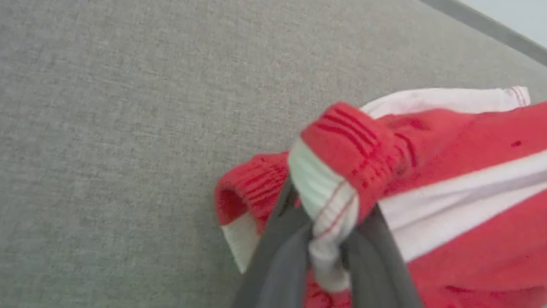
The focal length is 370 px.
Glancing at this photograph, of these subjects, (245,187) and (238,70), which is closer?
(245,187)

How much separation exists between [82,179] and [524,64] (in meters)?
0.438

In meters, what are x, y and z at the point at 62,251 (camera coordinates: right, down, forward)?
(-0.068, 0.031, 0.128)

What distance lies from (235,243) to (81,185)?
5.9cm

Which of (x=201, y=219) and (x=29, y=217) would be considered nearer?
(x=29, y=217)

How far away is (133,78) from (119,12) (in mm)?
39

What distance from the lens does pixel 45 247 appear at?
0.414 feet

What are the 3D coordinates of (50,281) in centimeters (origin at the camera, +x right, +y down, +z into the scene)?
(-6.9, 4.0, 12.3)

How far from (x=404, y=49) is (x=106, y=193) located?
0.228 metres

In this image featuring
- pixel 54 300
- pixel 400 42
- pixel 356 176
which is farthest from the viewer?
pixel 400 42

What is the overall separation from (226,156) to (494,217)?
0.359 feet

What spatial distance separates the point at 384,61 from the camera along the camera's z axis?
0.828 ft

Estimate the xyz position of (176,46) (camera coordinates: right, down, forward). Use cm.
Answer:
(-4.7, -5.3, 18.3)

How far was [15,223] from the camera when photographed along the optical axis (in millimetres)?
126

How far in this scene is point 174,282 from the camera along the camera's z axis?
137 millimetres

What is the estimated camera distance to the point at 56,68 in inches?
6.06

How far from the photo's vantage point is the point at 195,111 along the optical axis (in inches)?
6.71

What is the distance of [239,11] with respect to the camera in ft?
0.704

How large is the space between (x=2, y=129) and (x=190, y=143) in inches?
2.55

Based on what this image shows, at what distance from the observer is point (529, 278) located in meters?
0.150

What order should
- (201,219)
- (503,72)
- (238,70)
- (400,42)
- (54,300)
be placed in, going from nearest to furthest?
(54,300) → (201,219) → (238,70) → (400,42) → (503,72)

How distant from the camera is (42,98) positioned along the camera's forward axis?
14.6 centimetres

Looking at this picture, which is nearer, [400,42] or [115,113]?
[115,113]
